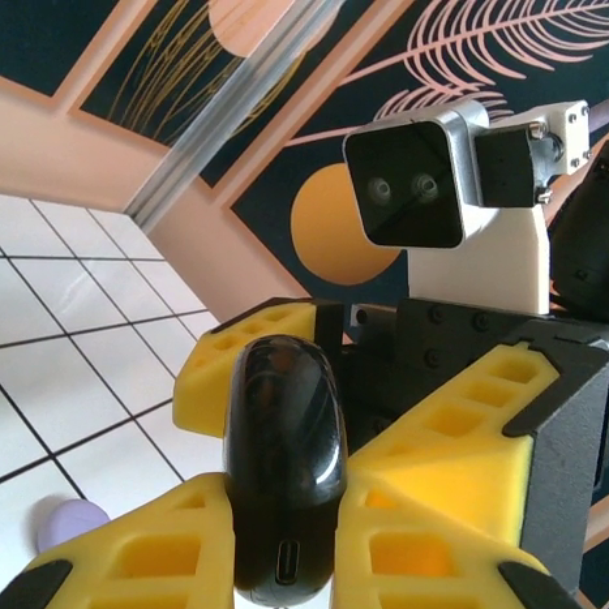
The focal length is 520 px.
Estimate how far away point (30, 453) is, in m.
0.36
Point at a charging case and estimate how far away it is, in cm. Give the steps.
Location: (283, 470)
Endpoints: (224, 470), (346, 470)
Size in the image = 346 - 224 = 122 px
Real size ~ 1.9 cm
Depth = focal length * real size / size in the image = 520 * 1.9 / 122 = 8.1 cm
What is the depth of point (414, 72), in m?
0.71
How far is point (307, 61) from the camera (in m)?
0.75
